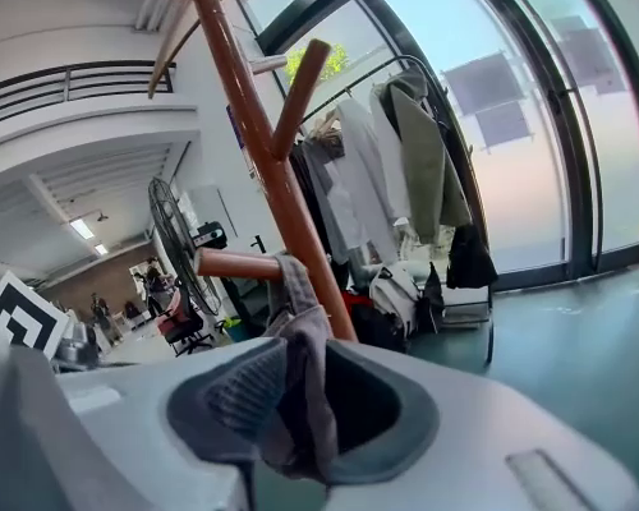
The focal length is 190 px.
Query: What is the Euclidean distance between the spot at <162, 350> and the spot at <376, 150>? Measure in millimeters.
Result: ~3829 mm
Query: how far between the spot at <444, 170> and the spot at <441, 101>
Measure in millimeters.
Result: ~395 mm
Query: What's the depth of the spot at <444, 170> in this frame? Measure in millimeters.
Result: ~578 mm
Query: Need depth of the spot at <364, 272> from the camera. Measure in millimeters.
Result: ~1666 mm
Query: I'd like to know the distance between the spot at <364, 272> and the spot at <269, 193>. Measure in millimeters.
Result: ~1586 mm
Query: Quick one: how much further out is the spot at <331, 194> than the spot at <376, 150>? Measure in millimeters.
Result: ~221 mm
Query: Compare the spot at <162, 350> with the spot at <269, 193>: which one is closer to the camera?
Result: the spot at <269, 193>
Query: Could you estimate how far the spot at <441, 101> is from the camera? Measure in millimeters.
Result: ~631 mm
